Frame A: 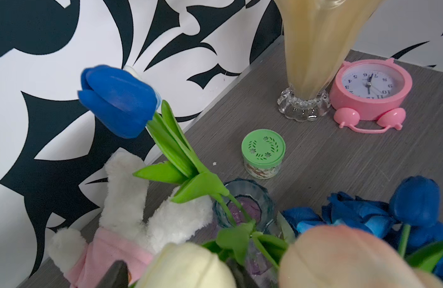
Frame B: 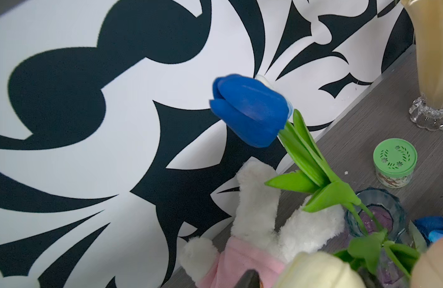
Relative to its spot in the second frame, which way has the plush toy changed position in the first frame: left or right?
left
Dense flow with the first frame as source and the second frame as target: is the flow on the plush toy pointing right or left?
right
